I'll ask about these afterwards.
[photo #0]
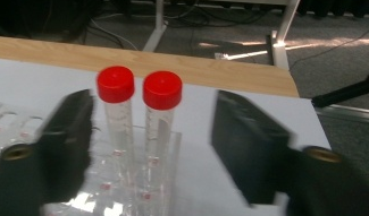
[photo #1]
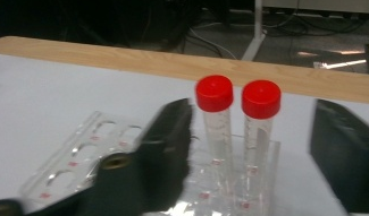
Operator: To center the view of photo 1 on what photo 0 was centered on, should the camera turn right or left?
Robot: right
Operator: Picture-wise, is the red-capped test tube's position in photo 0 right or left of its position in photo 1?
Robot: left
